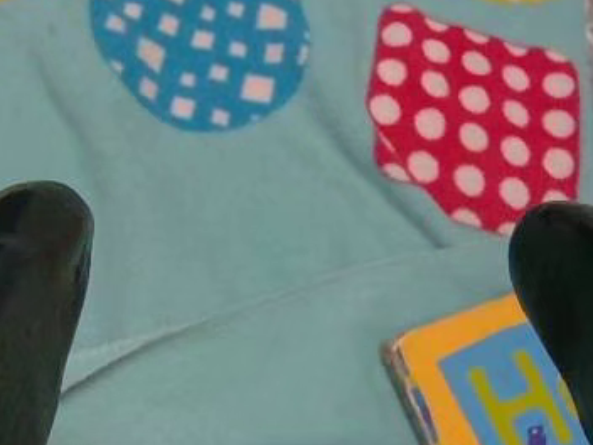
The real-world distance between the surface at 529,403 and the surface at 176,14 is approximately 287 mm.
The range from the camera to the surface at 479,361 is 346 mm.
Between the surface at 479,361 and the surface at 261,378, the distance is 110 mm.
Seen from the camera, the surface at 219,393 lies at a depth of 305 mm.
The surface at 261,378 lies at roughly 314 mm from the camera.
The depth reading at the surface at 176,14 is 398 mm.
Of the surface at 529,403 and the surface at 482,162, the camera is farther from the surface at 482,162.
